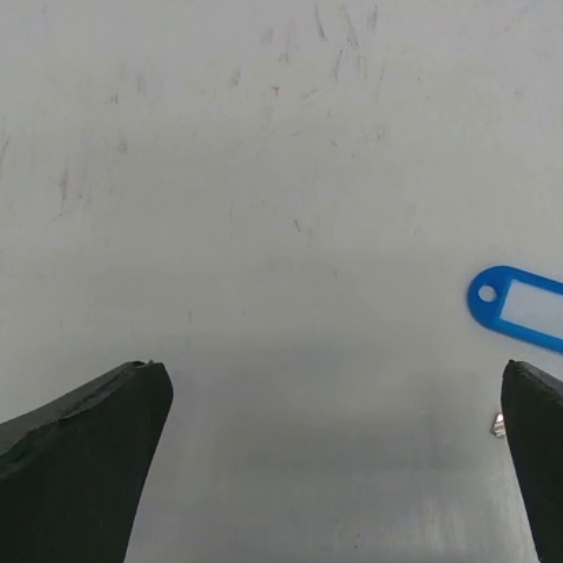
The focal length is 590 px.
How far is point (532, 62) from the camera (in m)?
0.188
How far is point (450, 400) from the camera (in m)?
0.163
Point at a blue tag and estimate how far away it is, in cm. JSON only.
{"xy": [492, 282], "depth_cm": 17.0}
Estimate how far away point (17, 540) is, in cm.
8.4
